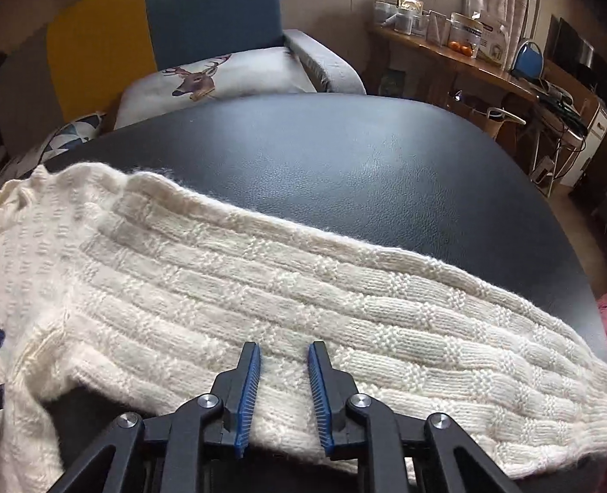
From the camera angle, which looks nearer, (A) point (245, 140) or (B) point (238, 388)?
(B) point (238, 388)

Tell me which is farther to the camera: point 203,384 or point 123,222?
point 123,222

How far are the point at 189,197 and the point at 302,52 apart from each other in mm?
564

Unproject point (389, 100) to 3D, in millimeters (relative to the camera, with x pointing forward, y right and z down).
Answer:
(324, 123, -208)

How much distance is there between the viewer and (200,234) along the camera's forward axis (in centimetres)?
15.8

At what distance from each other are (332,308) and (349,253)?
0.114 ft

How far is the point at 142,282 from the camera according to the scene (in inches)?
5.49

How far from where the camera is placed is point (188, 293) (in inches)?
5.40

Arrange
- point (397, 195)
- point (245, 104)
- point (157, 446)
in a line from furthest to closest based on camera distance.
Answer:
point (245, 104)
point (397, 195)
point (157, 446)

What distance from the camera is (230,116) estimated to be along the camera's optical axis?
28.1cm

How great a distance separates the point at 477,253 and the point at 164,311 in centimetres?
22.5

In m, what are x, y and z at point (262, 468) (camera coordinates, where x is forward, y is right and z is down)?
(0.097, -0.019, 0.109)

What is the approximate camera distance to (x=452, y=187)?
22.2cm

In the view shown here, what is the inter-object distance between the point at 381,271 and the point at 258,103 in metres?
0.267

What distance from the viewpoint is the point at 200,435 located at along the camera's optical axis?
5.4 cm

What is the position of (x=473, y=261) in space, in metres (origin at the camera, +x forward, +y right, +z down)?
(0.175, 0.131, 0.008)

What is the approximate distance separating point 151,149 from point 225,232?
0.180m

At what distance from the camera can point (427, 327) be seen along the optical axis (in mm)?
125

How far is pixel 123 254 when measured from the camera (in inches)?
5.88

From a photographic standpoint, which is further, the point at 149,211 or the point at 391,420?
the point at 149,211

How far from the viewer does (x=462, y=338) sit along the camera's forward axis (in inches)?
4.79

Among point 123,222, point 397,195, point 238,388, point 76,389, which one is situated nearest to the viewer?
point 238,388

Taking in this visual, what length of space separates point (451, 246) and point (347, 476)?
0.171m
